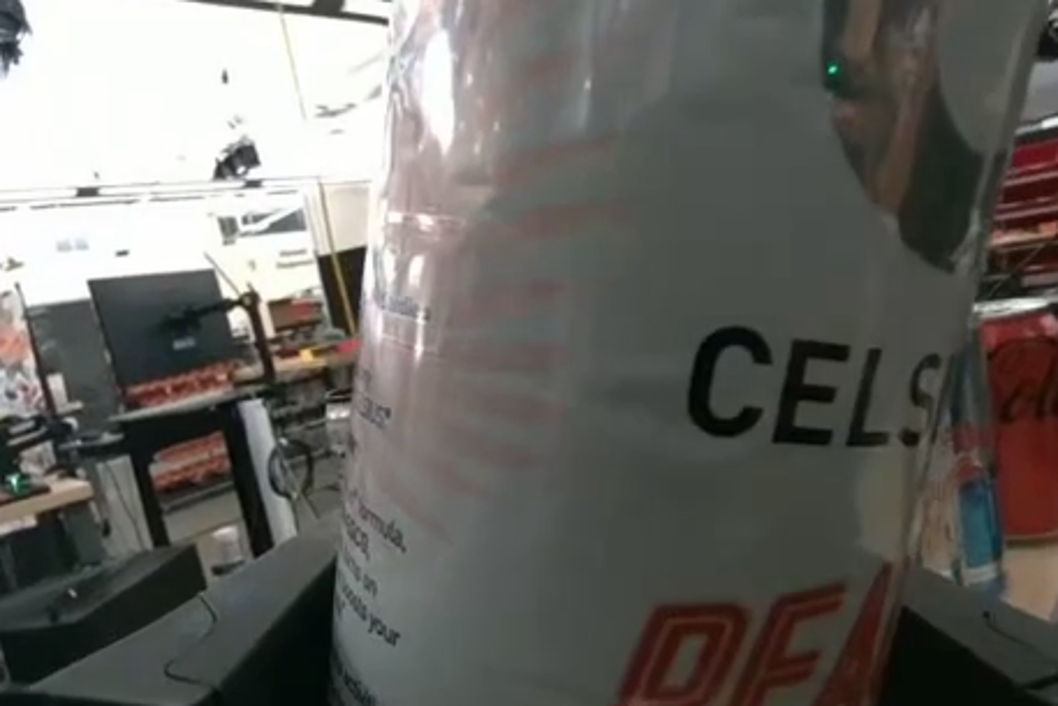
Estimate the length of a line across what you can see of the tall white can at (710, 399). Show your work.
Real size: about 4.9 cm
Edge pixels: (359, 366), (931, 420)
Apparent size = sqrt((931 - 359)^2 + (420 - 366)^2) = 575 px
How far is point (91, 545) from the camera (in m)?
2.548
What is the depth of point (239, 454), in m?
3.438
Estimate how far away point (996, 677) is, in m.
0.062
